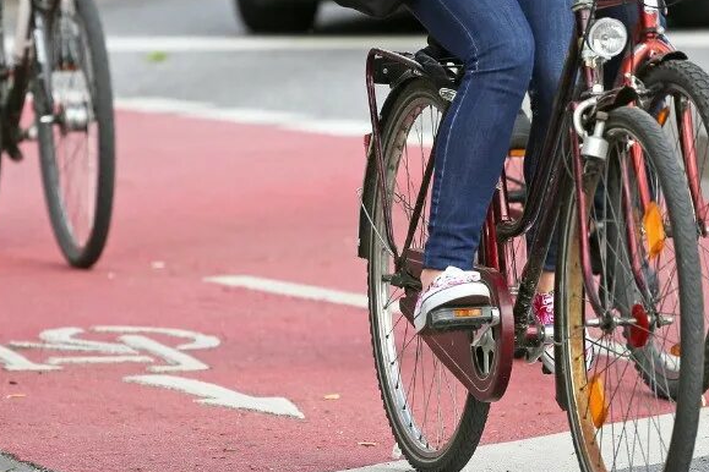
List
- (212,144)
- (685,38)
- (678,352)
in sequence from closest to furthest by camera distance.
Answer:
(678,352) < (212,144) < (685,38)

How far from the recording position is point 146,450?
1282 centimetres

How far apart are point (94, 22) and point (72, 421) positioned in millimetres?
4509

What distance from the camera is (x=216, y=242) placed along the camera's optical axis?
64.1 feet

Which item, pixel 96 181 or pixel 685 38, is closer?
pixel 96 181

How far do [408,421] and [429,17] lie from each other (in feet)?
4.00

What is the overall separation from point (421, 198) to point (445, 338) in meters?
0.47

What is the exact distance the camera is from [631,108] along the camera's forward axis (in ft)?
34.9

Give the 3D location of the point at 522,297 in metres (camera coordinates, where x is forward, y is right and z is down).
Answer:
(11.65, 0.34, 0.12)

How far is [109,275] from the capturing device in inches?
715

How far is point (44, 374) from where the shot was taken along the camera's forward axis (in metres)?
14.8

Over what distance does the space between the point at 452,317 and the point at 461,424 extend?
443 millimetres

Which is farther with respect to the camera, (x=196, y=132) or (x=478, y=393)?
(x=196, y=132)

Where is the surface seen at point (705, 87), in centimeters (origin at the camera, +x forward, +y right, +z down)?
(1073, 65, -27)

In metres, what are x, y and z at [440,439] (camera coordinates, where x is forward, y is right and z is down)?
(12.23, 0.18, 0.43)

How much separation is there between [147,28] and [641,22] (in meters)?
20.3

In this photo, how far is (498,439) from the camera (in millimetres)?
13120

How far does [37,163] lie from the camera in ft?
75.9

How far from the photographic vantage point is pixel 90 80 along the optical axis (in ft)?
59.2

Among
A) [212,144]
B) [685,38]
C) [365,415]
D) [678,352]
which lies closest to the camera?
[678,352]

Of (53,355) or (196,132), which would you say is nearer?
(53,355)

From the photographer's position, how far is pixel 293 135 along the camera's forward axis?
24.6m

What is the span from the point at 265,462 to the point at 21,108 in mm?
6459
